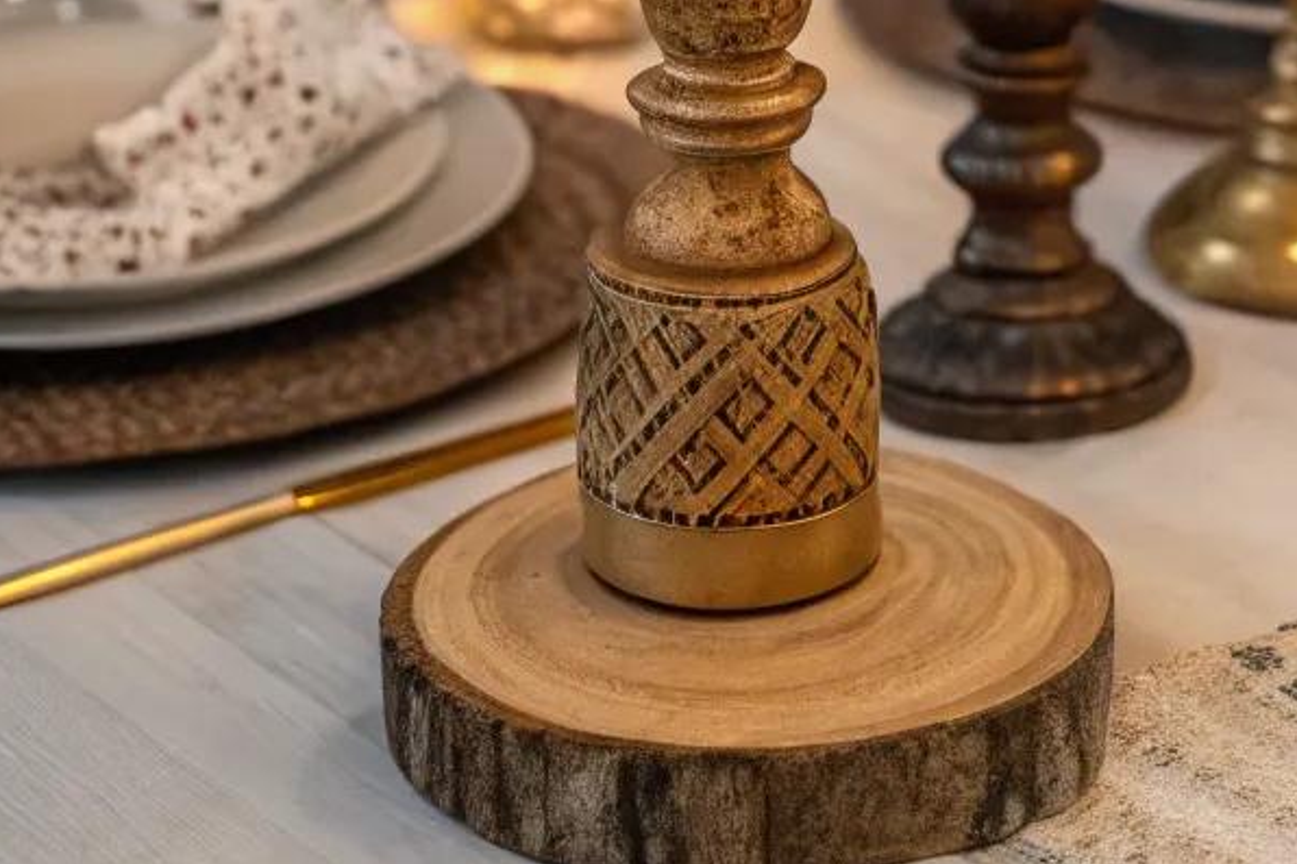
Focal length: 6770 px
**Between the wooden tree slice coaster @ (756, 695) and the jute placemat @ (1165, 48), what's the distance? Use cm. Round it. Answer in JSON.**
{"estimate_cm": 45}

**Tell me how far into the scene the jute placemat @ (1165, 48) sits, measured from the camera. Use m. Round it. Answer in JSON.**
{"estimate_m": 1.75}

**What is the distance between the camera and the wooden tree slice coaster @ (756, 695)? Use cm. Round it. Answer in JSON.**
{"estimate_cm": 132}

